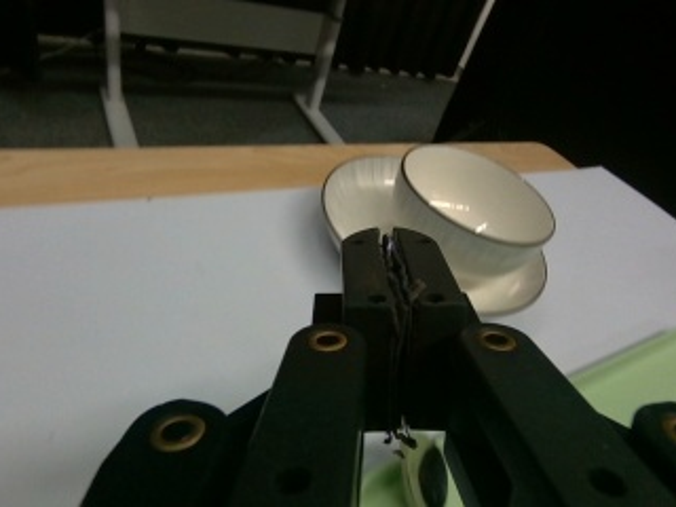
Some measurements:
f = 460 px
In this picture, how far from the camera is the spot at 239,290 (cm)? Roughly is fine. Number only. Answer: 29
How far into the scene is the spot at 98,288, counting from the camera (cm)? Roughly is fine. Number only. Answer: 26
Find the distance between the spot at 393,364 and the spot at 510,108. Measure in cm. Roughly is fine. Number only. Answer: 145
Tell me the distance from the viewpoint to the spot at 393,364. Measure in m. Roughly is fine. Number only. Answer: 0.08
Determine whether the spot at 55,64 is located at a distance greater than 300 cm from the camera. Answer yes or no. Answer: No
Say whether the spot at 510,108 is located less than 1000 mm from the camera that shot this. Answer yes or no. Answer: No
